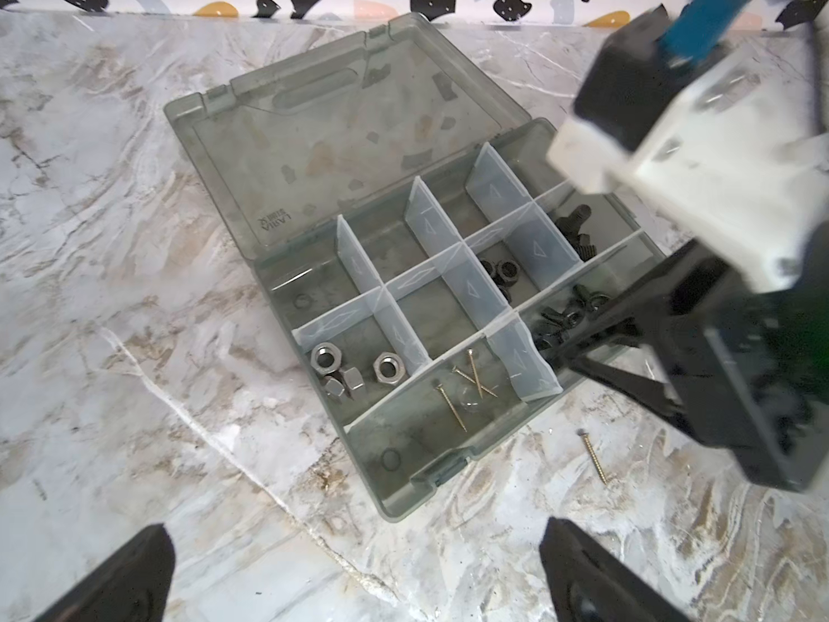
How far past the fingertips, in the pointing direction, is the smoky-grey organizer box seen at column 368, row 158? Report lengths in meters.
0.35 meters from the fingertips.
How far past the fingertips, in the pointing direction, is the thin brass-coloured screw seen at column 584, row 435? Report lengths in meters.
0.18 meters from the fingertips.
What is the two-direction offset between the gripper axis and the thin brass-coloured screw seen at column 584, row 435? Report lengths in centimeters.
You'd move 19 centimeters to the right and 12 centimeters down.
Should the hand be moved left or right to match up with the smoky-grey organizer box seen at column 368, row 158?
Right!
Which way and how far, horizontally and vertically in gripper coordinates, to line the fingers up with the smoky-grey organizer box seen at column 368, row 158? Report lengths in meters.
To line the gripper up with the smoky-grey organizer box seen at column 368, row 158 in its own frame, it should move 0.01 meters to the right and 0.07 meters up.
